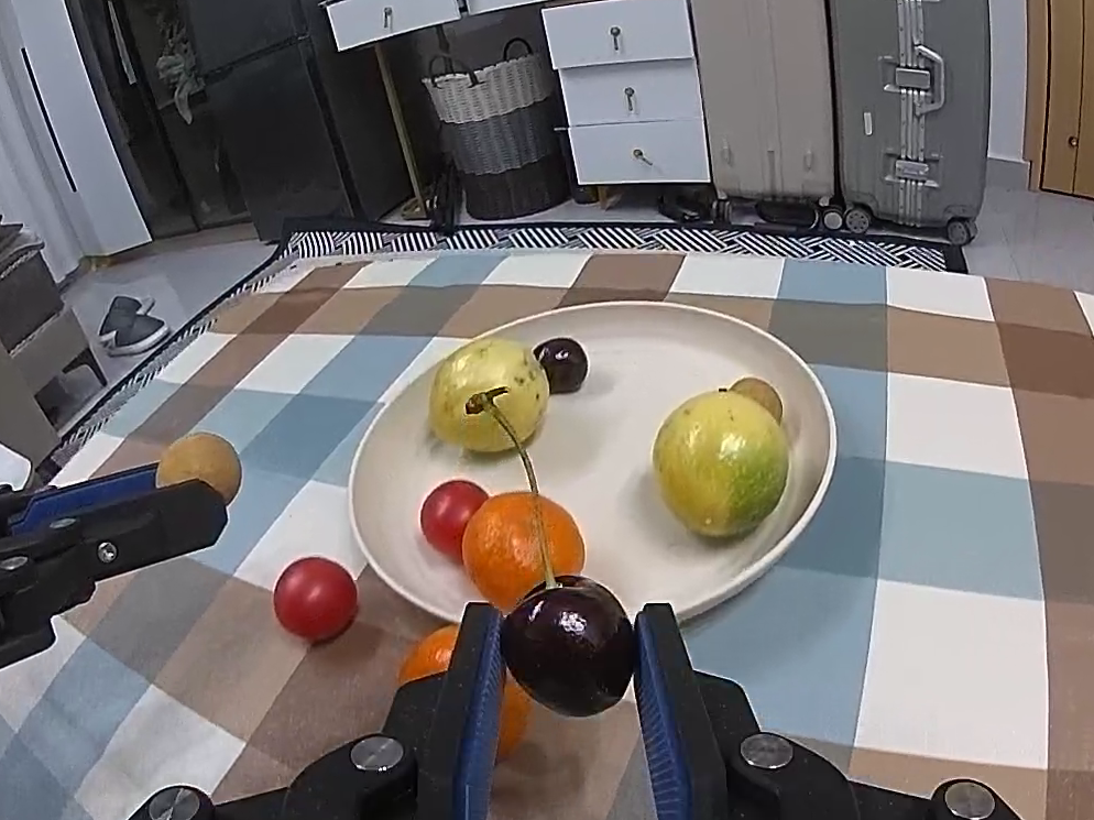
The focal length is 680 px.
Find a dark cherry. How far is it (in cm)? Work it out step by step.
Location: (567, 641)
Edges: (524, 597), (622, 695)
Size in pixels = sqrt((622 - 524)^2 + (695 - 597)^2) = 139 px
True size ≈ 2.4 cm
Depth = focal length * true size / size in pixels = 680 * 2.4 / 139 = 11.7 cm
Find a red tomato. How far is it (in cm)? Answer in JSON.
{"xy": [316, 591], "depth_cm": 23.0}
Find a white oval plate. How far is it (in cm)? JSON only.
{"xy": [653, 352], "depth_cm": 32.9}
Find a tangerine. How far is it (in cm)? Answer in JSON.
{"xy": [500, 546], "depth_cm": 21.4}
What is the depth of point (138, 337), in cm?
168.4
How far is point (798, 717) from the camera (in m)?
0.187
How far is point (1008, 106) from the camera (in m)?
1.394
